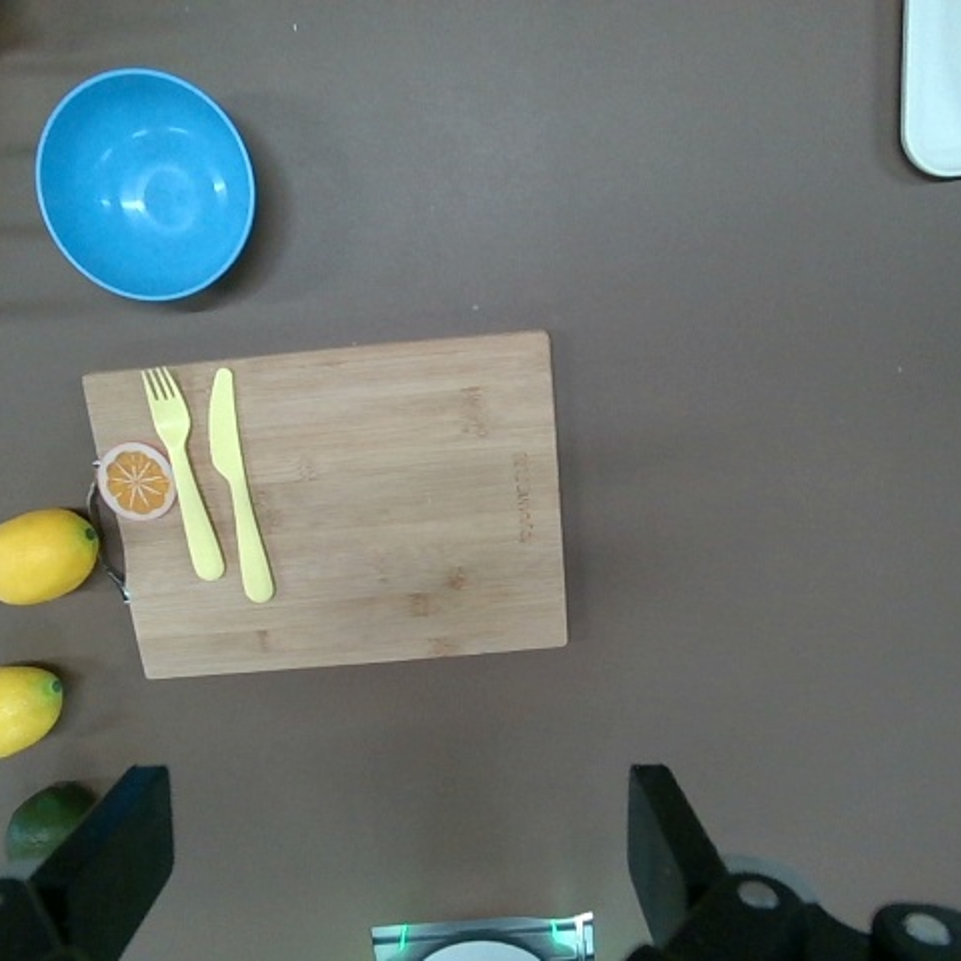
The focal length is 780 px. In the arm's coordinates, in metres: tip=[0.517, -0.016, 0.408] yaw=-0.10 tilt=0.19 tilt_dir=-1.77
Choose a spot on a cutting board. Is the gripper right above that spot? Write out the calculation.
Cutting board: pixel (401, 459)
Where the gripper would land: (446, 419)
Gap right in the picture ≈ -0.033 m
Gap up in the picture ≈ -0.028 m
Picture right, in the arm's axes = (cos(yaw), sin(yaw)) = (cos(-0.10), sin(-0.10)) = (0.995, -0.100)
Picture up, in the arm's axes = (-sin(yaw), cos(yaw)) = (0.100, 0.995)
Move = gap right × picture right + gap up × picture up = -0.033 × (0.995, -0.100) + (-0.028) × (0.100, 0.995) = (-0.036, -0.025) m
Target = tip + move = (0.517, -0.016) + (-0.036, -0.025) = (0.481, -0.041) m
Distance to move = √((-0.036)² + (-0.025)²) = 0.044 m
Lined up (within 0.02 m)? 0.044 ≥ 0.02, so no
